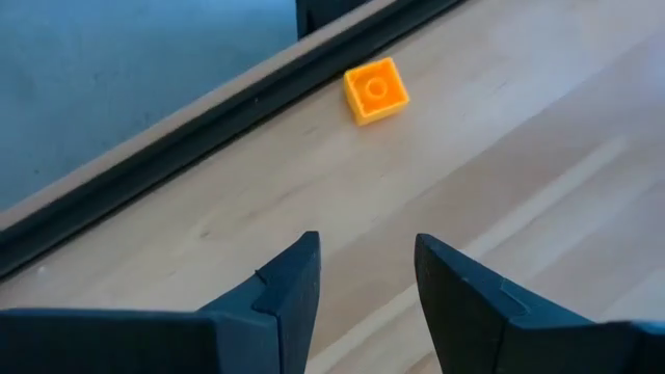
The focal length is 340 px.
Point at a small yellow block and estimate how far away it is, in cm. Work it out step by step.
Pixel: (377, 97)
Edges: (348, 100), (401, 80)
Size in pixels = √((401 − 348)² + (100 − 80)²) = 57 px
Physical size ≈ 3.7 cm
Depth = focal length × physical size ÷ size in pixels = 340 × 3.7 ÷ 57 = 22.1 cm
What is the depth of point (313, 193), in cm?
22.1
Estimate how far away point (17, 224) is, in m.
0.191
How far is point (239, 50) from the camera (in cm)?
105.9
